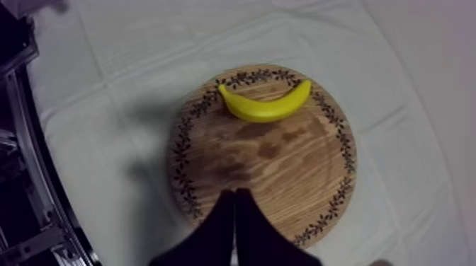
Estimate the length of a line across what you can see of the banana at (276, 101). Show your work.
True size ≈ 12.5 cm
Opposite edges: (226, 104), (306, 100)
Size in pixels = √((306 − 226)² + (104 − 100)²) = 80 px
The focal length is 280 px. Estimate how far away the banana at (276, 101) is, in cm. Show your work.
Depth = focal length × true size / size in pixels = 280 × 12.5 / 80 = 43.8 cm
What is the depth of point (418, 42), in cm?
55.2
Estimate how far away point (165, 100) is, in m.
0.413
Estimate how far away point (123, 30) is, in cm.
41.5
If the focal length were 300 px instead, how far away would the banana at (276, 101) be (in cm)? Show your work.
Depth = focal length × true size / size in pixels = 300 × 12.5 / 80 = 46.9 cm
